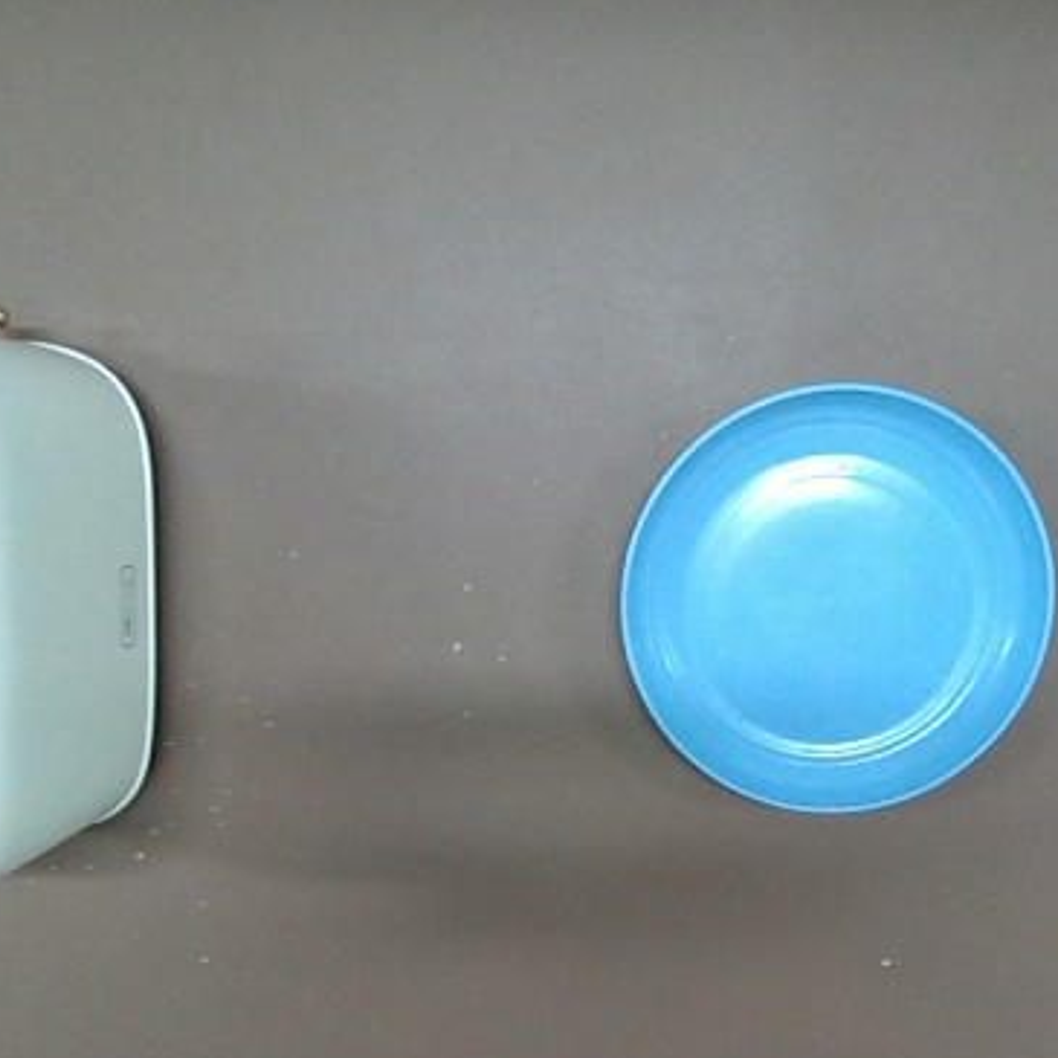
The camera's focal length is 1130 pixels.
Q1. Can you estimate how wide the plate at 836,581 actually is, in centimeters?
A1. I'd say 19.9 cm.

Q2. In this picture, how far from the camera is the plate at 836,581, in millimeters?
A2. About 532 mm from the camera.

